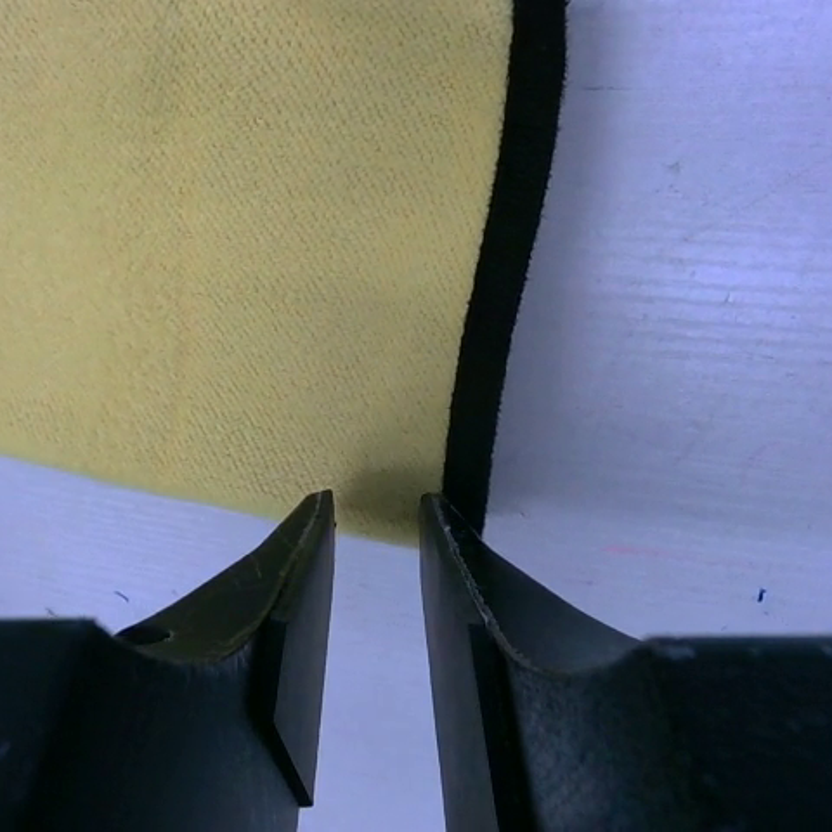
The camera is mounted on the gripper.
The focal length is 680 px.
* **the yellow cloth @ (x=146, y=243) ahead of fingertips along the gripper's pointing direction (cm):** 5.0
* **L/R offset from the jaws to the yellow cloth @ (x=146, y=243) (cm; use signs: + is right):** -5.2
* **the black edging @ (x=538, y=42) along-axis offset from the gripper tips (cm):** 4.6
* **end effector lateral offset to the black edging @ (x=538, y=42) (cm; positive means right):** 2.9
